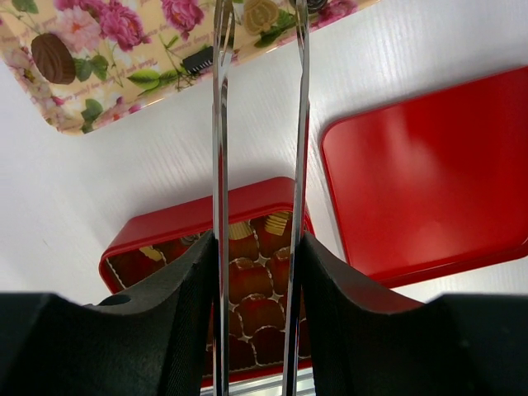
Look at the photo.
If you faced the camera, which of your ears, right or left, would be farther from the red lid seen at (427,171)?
right
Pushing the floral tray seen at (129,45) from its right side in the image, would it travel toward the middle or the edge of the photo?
the edge
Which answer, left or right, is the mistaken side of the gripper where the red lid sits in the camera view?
left
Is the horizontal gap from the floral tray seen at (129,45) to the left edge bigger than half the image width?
no
